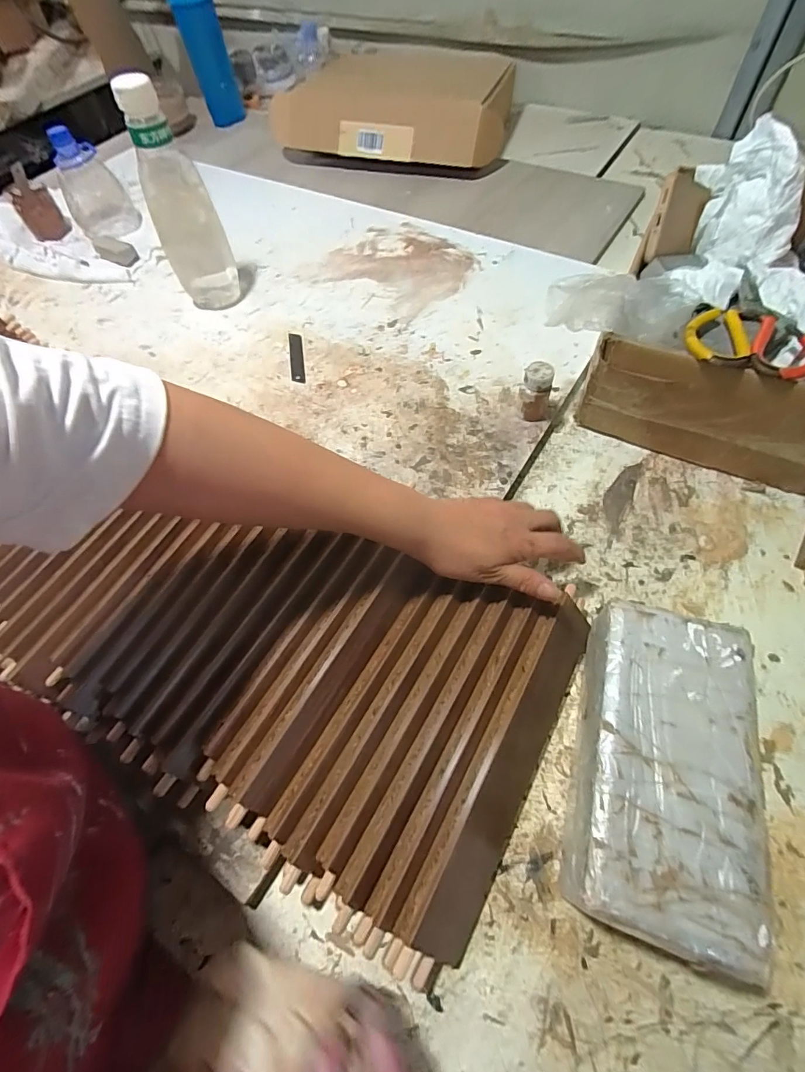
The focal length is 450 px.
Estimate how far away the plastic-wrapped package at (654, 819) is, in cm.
31.5
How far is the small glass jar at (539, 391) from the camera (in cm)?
48.1
